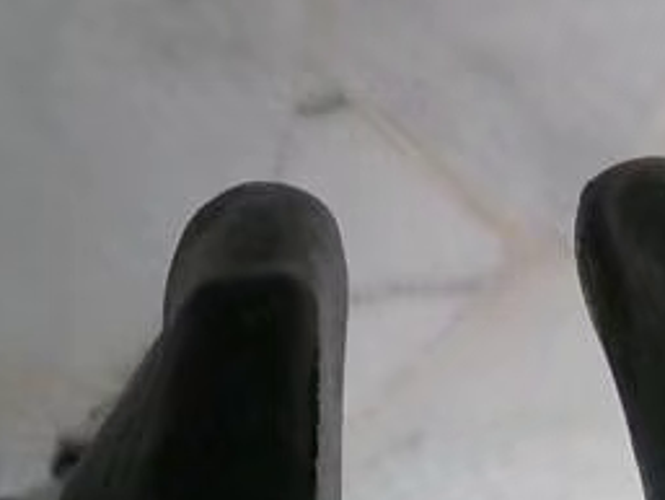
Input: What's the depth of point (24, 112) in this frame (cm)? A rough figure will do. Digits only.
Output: 66
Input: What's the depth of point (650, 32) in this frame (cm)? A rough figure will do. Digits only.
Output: 65
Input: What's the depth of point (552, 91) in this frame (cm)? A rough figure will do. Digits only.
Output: 65
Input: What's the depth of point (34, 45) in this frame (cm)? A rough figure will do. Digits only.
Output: 66
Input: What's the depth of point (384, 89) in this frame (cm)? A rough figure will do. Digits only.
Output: 65
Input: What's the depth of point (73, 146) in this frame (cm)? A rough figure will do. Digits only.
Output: 66
